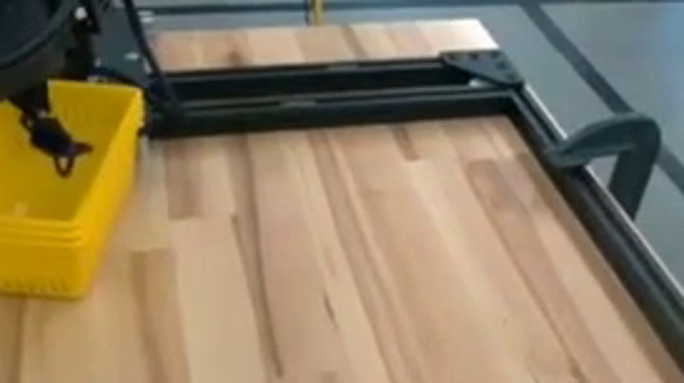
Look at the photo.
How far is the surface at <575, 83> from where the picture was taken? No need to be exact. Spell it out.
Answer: two hundred fifty-four centimetres
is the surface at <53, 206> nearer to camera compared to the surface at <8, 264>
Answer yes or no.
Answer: no
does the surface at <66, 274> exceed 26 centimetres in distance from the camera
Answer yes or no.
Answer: yes
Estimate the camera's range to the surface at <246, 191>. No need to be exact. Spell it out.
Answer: sixty-one centimetres
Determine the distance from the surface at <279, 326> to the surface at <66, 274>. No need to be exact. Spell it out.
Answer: thirteen centimetres
